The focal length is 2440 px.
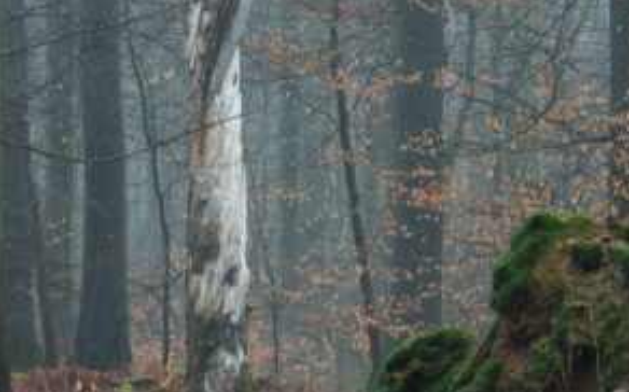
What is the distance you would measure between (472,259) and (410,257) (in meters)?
3.91

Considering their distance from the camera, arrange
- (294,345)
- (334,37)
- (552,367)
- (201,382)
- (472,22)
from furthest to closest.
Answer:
(294,345) → (472,22) → (334,37) → (201,382) → (552,367)

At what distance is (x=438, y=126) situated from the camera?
36.8 metres

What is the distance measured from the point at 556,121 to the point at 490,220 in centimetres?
1309

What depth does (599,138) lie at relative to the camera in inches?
890

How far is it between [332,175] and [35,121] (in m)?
13.3

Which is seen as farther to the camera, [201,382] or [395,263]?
[395,263]

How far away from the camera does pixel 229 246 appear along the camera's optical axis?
2738cm

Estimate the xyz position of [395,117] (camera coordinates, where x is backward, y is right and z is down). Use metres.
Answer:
(-37.26, 1.23, -1.20)

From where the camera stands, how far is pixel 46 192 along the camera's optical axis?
4640 cm

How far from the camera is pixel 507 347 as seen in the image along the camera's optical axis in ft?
40.8

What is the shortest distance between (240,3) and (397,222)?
10324 millimetres

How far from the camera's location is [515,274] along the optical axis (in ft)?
41.3

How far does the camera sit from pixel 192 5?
27.2 m

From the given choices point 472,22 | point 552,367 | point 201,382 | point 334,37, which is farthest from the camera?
point 472,22

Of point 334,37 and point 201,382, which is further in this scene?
point 334,37

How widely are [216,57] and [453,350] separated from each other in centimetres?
1351

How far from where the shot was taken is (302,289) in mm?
61005

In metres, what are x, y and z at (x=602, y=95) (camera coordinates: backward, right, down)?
(-48.26, 5.71, -1.99)

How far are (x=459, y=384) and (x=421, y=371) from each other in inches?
25.7

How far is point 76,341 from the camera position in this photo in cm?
3897

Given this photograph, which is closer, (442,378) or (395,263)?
(442,378)

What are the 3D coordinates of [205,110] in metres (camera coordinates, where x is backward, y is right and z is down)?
(-26.64, -1.18, -0.93)
